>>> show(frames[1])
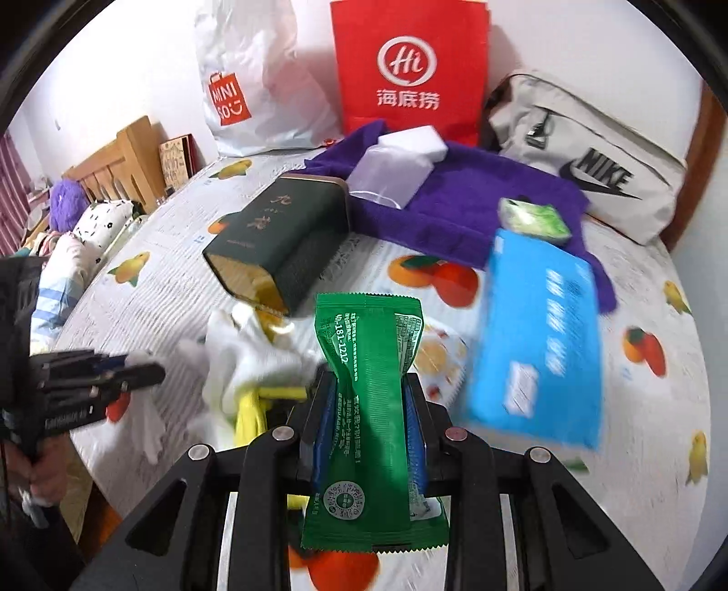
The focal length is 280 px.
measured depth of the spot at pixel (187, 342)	21.1 centimetres
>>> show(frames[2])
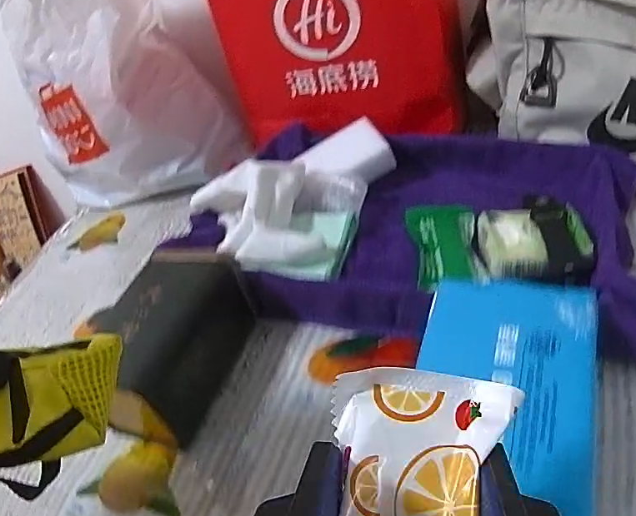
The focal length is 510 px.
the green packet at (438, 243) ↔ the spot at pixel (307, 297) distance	10.7 centimetres
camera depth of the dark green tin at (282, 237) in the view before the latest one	19.0 centimetres
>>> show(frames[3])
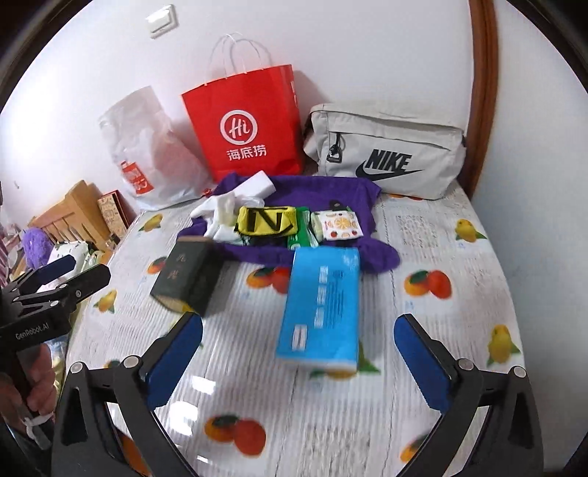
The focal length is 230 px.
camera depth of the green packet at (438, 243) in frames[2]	37.1 centimetres
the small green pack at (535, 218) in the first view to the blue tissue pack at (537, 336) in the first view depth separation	11.0 centimetres
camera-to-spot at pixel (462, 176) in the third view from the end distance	34.1 centimetres
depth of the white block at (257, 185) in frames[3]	44.6 centimetres
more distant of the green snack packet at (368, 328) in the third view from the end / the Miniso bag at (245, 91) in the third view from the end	the Miniso bag
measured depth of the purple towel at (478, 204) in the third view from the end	30.2 centimetres
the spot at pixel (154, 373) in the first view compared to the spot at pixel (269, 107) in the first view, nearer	the spot at pixel (154, 373) in the first view
